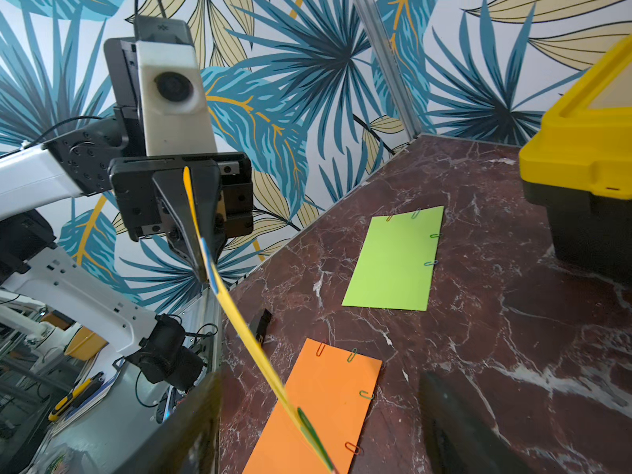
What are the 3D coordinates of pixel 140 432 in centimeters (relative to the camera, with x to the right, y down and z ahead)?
(-34.7, 36.1, 53.5)

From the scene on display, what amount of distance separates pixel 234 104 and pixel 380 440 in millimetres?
688

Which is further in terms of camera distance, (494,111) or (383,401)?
(494,111)

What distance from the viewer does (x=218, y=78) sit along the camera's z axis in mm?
628

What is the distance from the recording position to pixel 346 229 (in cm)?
63.3

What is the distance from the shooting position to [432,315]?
37.0 cm

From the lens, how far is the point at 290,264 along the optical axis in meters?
0.66

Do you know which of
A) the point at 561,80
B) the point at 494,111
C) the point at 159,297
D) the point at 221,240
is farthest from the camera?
the point at 159,297

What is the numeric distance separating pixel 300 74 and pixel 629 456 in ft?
2.54

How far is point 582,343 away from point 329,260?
1.324 feet

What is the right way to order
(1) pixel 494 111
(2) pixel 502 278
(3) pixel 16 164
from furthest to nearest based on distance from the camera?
1. (1) pixel 494 111
2. (2) pixel 502 278
3. (3) pixel 16 164

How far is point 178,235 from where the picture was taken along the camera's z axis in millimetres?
206

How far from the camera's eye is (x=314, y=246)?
2.164ft

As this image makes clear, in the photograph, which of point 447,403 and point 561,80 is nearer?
point 447,403

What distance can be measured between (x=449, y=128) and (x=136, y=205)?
28.08 inches

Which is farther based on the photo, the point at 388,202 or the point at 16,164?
the point at 388,202

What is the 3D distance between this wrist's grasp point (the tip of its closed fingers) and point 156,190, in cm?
16.7

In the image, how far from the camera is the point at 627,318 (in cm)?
25.6

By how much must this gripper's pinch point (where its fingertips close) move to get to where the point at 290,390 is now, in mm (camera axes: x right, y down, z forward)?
(-41, 171, 317)

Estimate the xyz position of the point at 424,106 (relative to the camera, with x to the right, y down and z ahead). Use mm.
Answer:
(293, -330, 711)

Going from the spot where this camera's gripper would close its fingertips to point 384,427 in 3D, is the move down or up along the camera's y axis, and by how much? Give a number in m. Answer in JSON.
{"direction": "down", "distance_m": 0.157}

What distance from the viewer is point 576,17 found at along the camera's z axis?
33.8cm

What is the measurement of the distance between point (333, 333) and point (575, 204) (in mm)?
341

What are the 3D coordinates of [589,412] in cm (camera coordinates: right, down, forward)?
(23.7, 14.2, 23.0)

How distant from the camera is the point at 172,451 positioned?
66 millimetres

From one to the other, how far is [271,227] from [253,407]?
47.2cm

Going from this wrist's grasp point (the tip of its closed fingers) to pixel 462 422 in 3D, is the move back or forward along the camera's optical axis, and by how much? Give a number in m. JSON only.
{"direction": "back", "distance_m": 0.026}
